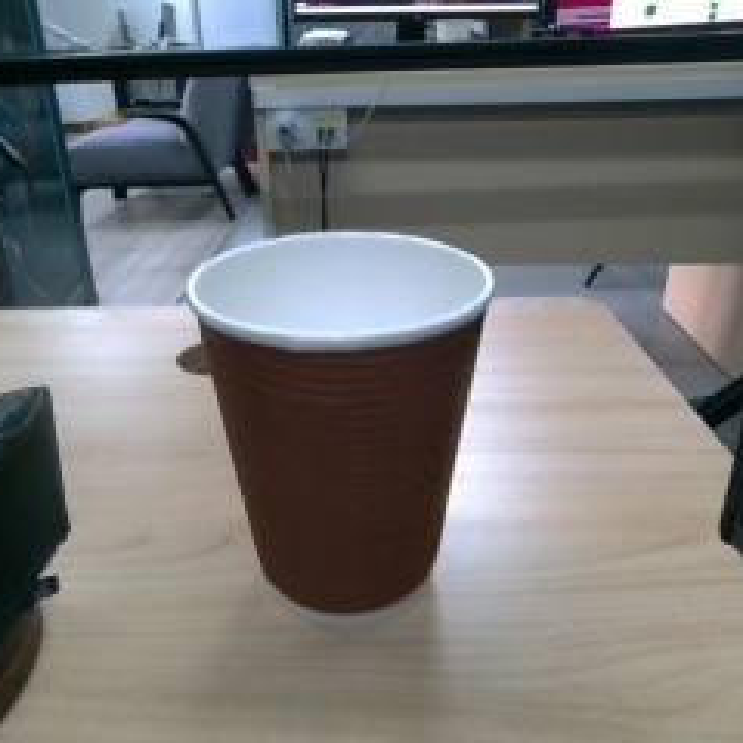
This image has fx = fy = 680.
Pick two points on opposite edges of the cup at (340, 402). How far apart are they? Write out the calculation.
Actual size ≈ 12.4 cm
Opposite edges: (340, 233), (340, 611)
Apparent size = 611 − 233 = 378 px
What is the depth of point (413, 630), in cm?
21.8
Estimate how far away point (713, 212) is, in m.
1.475
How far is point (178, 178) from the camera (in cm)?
311.0
